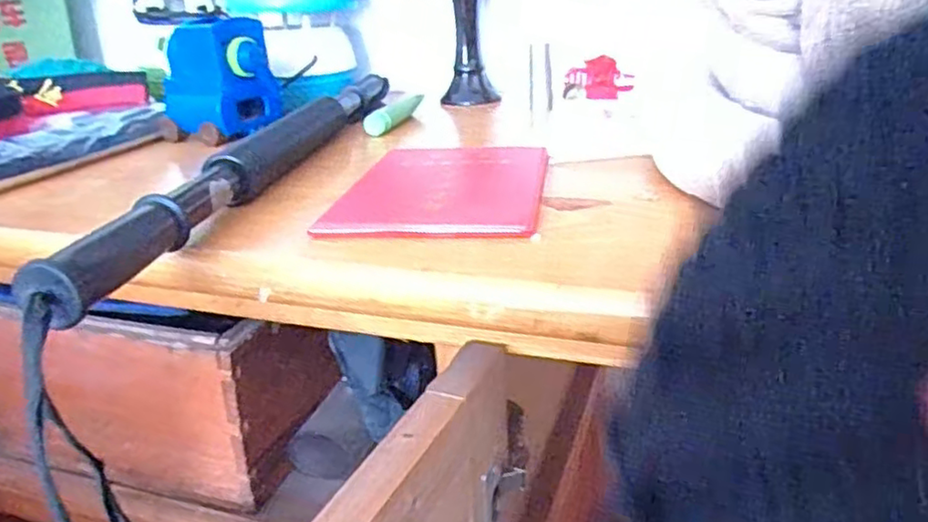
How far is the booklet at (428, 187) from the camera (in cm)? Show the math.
Edge pixels: (310, 226), (537, 225)
Physical size ≈ 15.0 cm
Size in the image = √((537 - 310)² + (226 - 225)²) = 227 px
Focal length ≈ 670 px
Distance = focal length × physical size / size in the image = 670 × 15.0 / 227 = 44.3 cm
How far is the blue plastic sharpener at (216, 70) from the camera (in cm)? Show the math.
Edge pixels: (226, 18), (226, 138)
Physical size ≈ 10.9 cm
Size in the image = 138 - 18 = 120 px
Distance = focal length × physical size / size in the image = 670 × 10.9 / 120 = 60.9 cm
